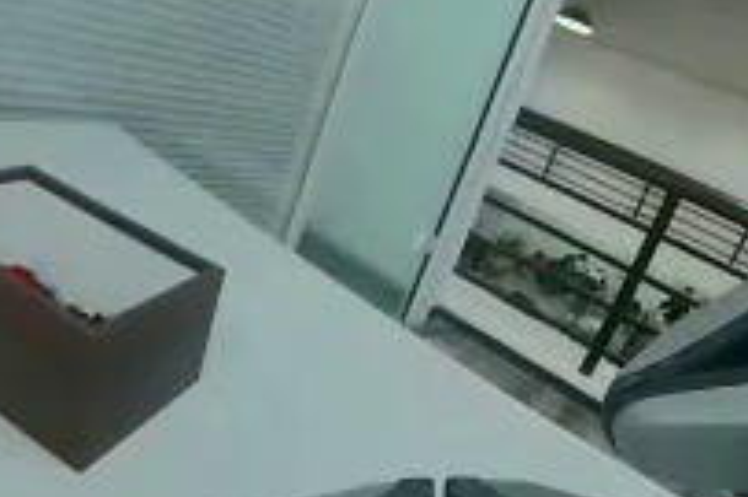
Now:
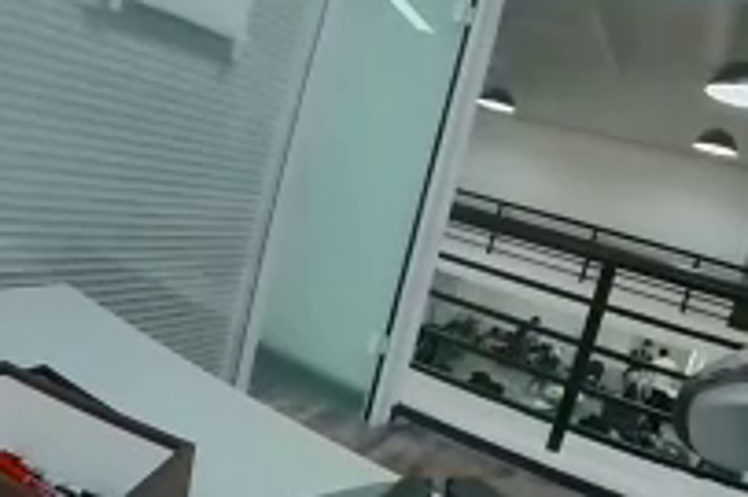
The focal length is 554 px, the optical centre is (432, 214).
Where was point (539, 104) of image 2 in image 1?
[618, 29]
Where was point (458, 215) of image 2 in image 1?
[523, 123]
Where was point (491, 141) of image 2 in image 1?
[563, 61]
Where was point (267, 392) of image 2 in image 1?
[308, 258]
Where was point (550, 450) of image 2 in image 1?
[583, 374]
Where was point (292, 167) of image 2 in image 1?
[361, 39]
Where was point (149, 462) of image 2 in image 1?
[171, 279]
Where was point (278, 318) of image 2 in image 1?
[326, 201]
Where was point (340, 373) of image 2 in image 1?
[383, 267]
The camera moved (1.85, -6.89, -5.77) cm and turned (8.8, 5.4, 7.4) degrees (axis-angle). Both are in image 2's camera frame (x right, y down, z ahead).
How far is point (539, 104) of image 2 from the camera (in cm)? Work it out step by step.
In image 1: (618, 29)
Lens distortion: too large to triangulate
Depth by eye ≈ 475.5 cm
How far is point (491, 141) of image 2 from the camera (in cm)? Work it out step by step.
In image 1: (563, 61)
Lens distortion: small
Corrected for the turn = (563, 61) rotated by (-8.8, -5.4, -7.4) degrees = (491, 140)
Disparity in y = 140 - 141 = -1 px, too small to triangulate
Depth by eye ≈ 483.0 cm
